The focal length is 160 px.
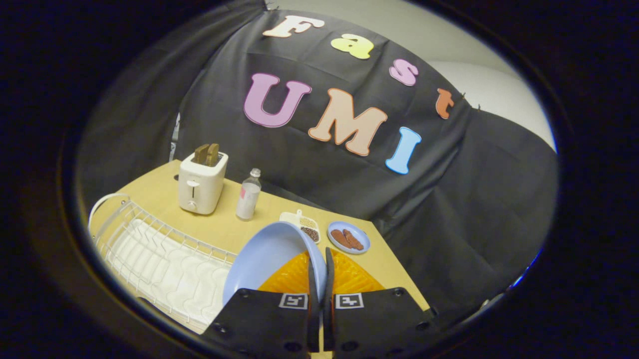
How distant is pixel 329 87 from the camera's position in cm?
64.5

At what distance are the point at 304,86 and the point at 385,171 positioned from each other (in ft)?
2.156

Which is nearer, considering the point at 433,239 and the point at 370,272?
the point at 370,272

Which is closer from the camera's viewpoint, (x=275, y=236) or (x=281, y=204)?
(x=275, y=236)

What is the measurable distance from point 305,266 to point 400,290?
69mm

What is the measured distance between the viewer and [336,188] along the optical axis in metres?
0.846

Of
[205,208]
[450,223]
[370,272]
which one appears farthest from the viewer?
[450,223]

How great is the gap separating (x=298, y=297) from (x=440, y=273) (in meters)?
1.061

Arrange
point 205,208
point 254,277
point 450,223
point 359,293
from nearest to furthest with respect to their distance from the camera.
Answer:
point 359,293 → point 254,277 → point 205,208 → point 450,223

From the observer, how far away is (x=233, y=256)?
27.9 cm

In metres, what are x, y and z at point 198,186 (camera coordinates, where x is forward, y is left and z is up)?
(0.344, 0.333, -0.001)

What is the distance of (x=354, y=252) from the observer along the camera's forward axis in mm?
538

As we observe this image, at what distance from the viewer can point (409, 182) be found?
0.861 meters

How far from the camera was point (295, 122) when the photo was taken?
2.276 feet

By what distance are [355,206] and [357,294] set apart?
835mm

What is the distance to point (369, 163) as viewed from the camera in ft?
2.703

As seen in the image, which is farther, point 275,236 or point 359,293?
point 275,236

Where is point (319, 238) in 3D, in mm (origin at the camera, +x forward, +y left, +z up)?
(540, 12, -209)

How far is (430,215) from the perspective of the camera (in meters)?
0.899

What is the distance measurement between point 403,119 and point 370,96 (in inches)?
9.32

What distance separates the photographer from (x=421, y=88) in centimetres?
69.1

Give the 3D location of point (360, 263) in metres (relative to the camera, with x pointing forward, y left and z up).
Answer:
(0.515, -0.132, -0.316)

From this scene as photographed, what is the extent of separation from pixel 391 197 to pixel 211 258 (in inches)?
34.84
